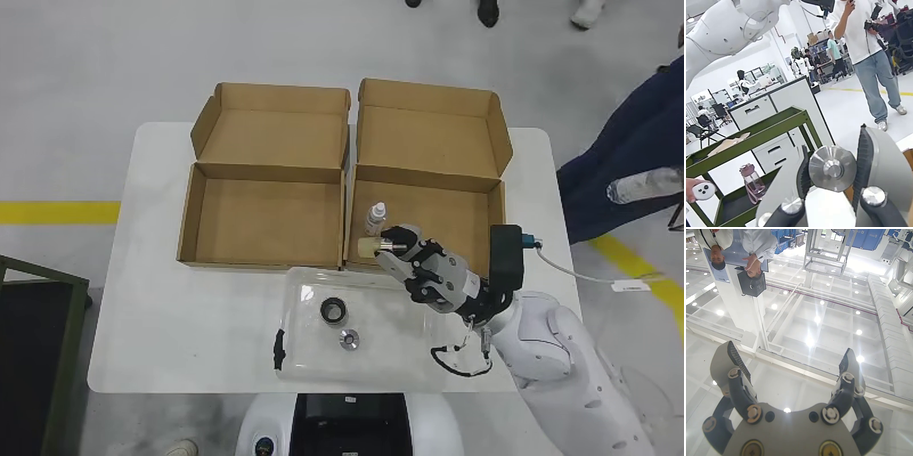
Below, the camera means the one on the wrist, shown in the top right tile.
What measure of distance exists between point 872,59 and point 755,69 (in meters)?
4.685

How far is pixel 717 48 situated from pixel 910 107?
93.85 inches

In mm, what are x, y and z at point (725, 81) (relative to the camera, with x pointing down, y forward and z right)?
(-817, 6524, -1980)

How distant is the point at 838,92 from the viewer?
17.022 feet

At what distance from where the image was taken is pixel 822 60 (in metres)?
6.321

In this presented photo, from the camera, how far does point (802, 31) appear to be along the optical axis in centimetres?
667.8

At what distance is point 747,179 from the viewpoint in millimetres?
1245

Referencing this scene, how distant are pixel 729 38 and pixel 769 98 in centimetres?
153.6

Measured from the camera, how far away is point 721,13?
595 mm

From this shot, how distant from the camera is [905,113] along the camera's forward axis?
7.798 ft

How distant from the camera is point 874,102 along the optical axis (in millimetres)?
2346

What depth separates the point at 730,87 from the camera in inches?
251.67

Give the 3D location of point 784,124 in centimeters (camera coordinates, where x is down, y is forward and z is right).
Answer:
(5.3, 107.4, -7.7)

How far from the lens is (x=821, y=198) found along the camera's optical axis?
2.126 ft

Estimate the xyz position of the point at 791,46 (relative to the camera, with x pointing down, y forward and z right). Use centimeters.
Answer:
(-185.1, 665.6, -24.4)

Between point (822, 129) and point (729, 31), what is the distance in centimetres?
171.8

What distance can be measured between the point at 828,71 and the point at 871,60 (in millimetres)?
4054
